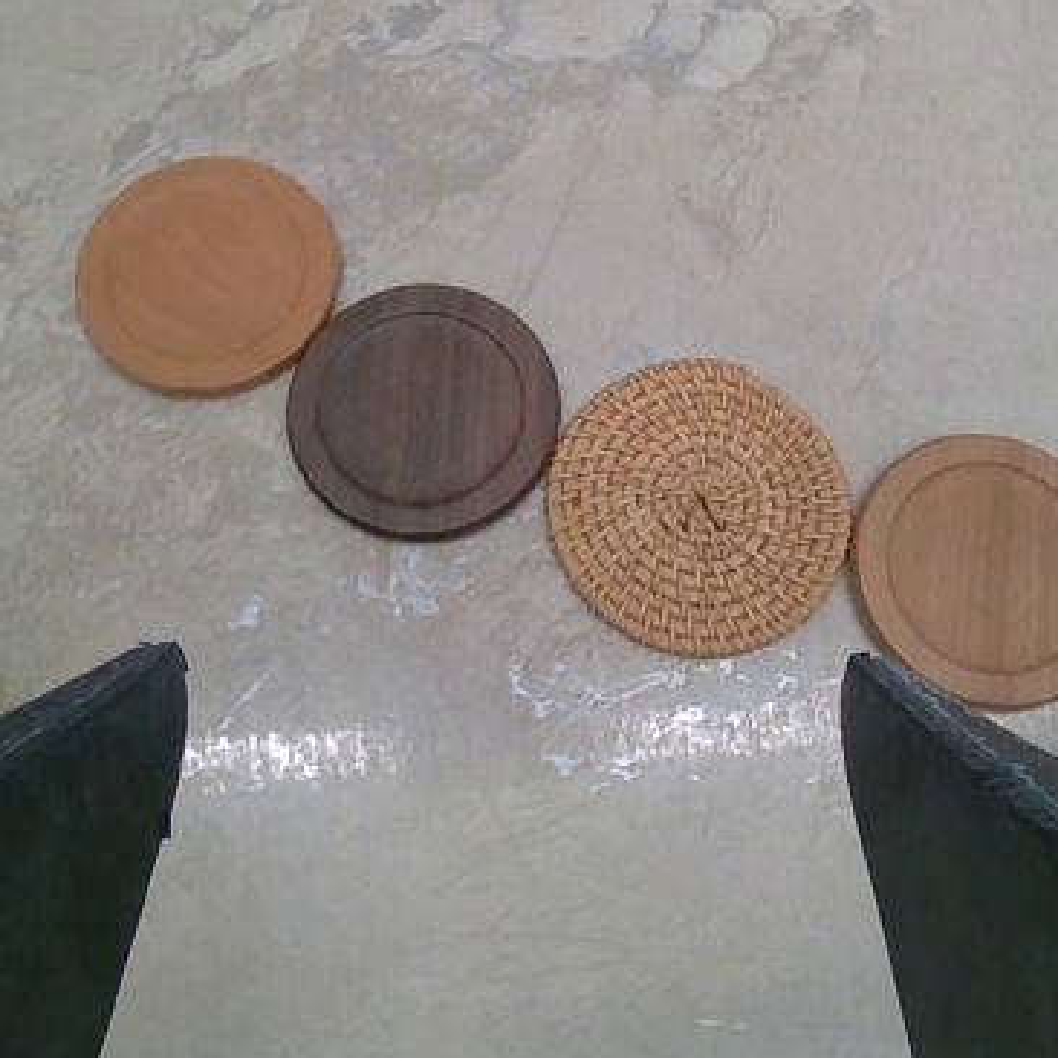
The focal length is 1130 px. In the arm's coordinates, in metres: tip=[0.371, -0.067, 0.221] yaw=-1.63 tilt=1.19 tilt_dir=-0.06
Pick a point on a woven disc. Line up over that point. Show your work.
Woven disc: at (700, 495)
Going straight down, the gripper lands at: (540, 801)
Gap right in the image ≈ 0.052 m
Gap up in the image ≈ 0.094 m
Image right, in the arm's axes = (cos(yaw), sin(yaw)) = (cos(-1.63), sin(-1.63)) = (-0.059, -0.998)
Image up, in the arm's axes = (-sin(yaw), cos(yaw)) = (0.998, -0.059)
Move = gap right × image right + gap up × image up = 0.052 × (-0.059, -0.998) + 0.094 × (0.998, -0.059) = (0.091, -0.057) m
Target = tip + move = (0.371, -0.067) + (0.091, -0.057) = (0.462, -0.124) m
Distance to move = √(0.091² + (-0.057)²) = 0.107 m
Lined up to begin with (within 0.02 m)? 0.107 ≥ 0.02, so no
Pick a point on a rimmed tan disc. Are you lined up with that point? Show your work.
Rimmed tan disc: at (995, 576)
Going straight down, the gripper lands at: (540, 801)
Gap right in the image ≈ 0.145 m
Gap up in the image ≈ 0.068 m
Image right, in the arm's axes = (cos(yaw), sin(yaw)) = (cos(-1.63), sin(-1.63)) = (-0.059, -0.998)
Image up, in the arm's axes = (-sin(yaw), cos(yaw)) = (0.998, -0.059)
Move = gap right × image right + gap up × image up = 0.145 × (-0.059, -0.998) + 0.068 × (0.998, -0.059) = (0.059, -0.149) m
Target = tip + move = (0.371, -0.067) + (0.059, -0.149) = (0.430, -0.216) m
Distance to move = √(0.059² + (-0.149)²) = 0.160 m
Lined up (within 0.02 m)? 0.160 ≥ 0.02, so no
